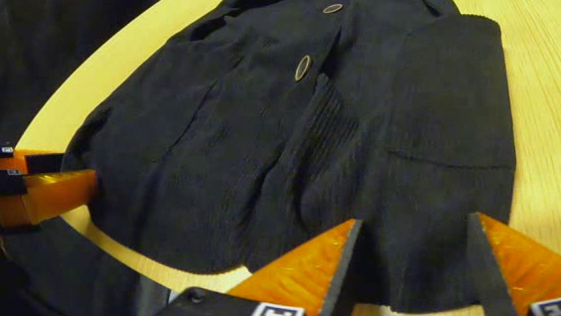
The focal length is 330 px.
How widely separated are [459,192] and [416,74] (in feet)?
0.33

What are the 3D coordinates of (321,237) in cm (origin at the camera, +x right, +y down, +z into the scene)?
(1.5, 3.8, 13.7)

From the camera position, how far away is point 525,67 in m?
0.18

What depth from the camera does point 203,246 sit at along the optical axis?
0.18 m

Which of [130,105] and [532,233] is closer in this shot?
[532,233]

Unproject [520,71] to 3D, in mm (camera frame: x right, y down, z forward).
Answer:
(168, -70, 179)

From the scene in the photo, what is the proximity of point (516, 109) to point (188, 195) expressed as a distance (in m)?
0.22

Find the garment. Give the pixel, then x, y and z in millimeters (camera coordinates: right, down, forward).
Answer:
(332, 123), at (31, -24, 194)

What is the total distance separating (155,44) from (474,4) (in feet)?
1.33

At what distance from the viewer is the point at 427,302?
12.1 cm

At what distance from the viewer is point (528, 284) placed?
7.2cm

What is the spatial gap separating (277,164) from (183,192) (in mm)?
71

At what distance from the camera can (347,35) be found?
0.26 m

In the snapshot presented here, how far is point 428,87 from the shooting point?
0.18 m

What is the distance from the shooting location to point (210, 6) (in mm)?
450

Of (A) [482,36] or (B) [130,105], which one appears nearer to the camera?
(A) [482,36]

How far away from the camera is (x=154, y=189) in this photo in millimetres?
219
